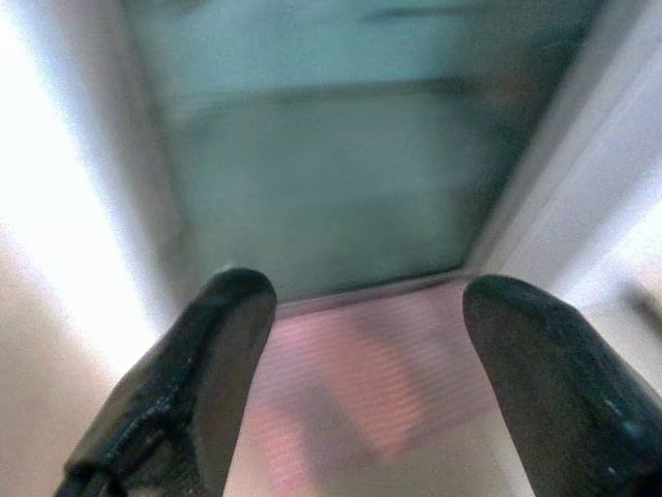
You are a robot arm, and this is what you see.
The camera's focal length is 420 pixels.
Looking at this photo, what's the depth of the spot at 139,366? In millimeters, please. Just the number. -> 73
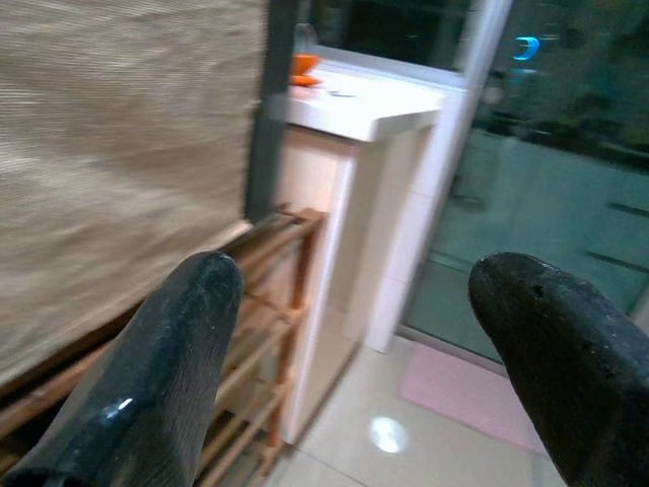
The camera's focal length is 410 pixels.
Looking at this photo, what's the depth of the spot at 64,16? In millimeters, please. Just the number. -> 221
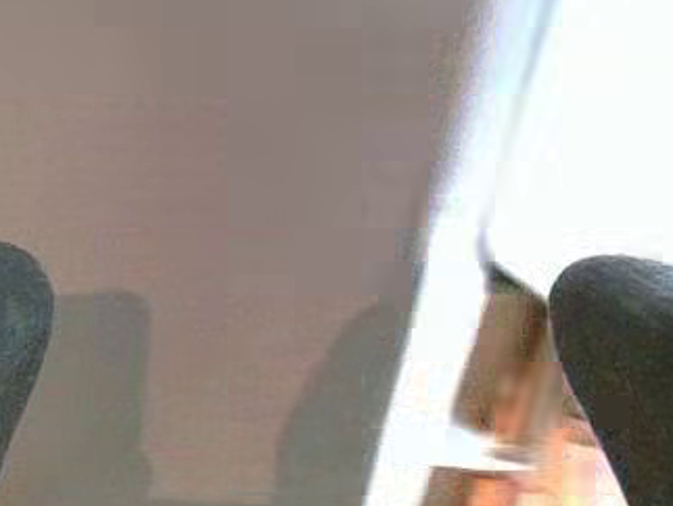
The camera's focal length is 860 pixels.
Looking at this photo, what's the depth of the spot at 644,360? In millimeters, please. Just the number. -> 89
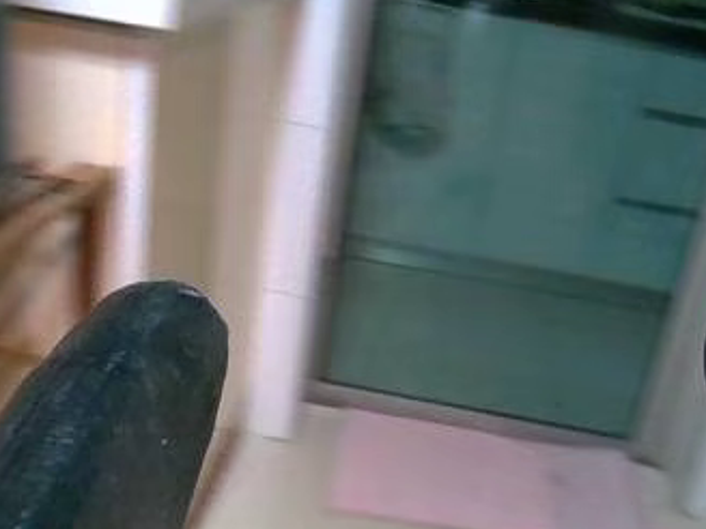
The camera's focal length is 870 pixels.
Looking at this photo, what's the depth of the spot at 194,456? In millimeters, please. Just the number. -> 90
